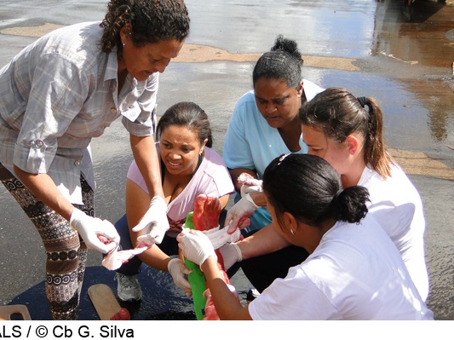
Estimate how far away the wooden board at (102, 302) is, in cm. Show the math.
Edge pixels: (93, 284), (111, 319)
Actual size ≈ 19.2 cm
Size in the image = √((111 - 93)² + (319 - 284)²) = 39 px
Focal length ≈ 580 px
Depth = focal length · actual size / size in the image = 580 · 19.2 / 39 = 285.5 cm
